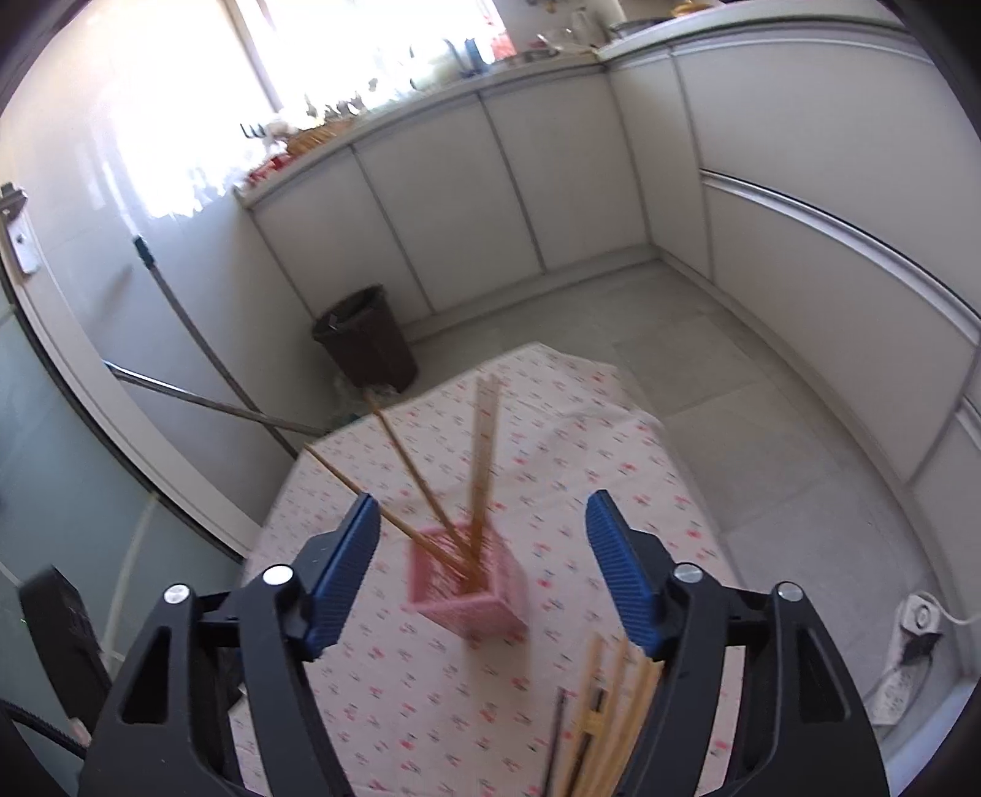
which one closer to camera, the pink lattice holder located at (495, 610) or the dark bin located at (359, 333)?
pink lattice holder
Measure the width of the dark bin located at (359, 333) from the image. [centimetres]
21.4
How long would a straight line from the dark bin located at (359, 333) to the pink lattice holder located at (495, 610) be? [centimetres]
86.8
What's the distance to the matt wooden chopstick located at (420, 541) from the camera position? [centimetres]
29.4
